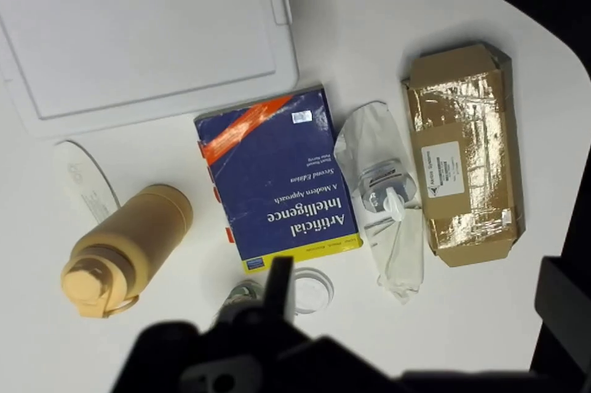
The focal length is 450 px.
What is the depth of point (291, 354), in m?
0.093
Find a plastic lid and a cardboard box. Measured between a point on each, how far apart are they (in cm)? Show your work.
Plastic lid: at (313, 283), depth ≈ 73.8 cm
Cardboard box: at (458, 85), depth ≈ 59.6 cm
Difference in the image plane ≈ 34.3 cm
Depth difference = 73.8 − 59.6 = 14.2 cm
Distance = √(difference in the image plane² + depth difference²) = √(34.3² + 14.2²) = 37.1 cm
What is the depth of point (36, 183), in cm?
69.0
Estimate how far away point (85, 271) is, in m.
0.452
